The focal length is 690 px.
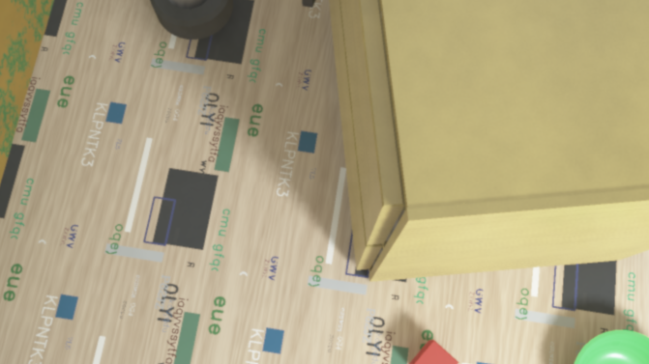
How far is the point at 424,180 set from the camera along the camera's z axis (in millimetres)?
361

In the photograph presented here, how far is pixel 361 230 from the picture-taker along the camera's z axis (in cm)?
51.8

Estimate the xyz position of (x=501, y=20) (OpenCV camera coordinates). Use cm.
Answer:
(10.0, -9.1, 38.6)

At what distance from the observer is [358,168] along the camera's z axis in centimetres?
50.8

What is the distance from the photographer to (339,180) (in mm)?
638

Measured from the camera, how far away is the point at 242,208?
63.0 centimetres

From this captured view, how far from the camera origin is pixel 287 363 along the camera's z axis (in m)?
0.59

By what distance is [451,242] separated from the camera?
0.44m

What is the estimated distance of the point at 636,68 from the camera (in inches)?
14.93

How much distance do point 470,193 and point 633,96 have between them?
0.351 feet

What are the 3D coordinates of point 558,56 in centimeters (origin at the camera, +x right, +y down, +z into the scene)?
(13.0, -7.0, 38.0)

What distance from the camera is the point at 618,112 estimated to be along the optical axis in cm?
37.2

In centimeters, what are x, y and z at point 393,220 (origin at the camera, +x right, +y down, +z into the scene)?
(4.1, 2.3, 40.5)
